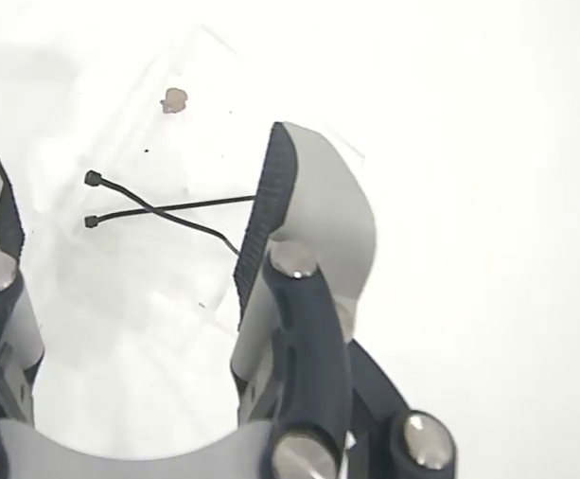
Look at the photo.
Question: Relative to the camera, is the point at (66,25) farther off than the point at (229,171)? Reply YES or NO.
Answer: NO

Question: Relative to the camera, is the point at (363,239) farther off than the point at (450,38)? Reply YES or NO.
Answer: NO

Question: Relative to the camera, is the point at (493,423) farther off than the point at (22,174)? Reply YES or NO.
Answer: YES

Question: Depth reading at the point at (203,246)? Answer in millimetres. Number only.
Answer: 228

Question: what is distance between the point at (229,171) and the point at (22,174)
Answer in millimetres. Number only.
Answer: 100

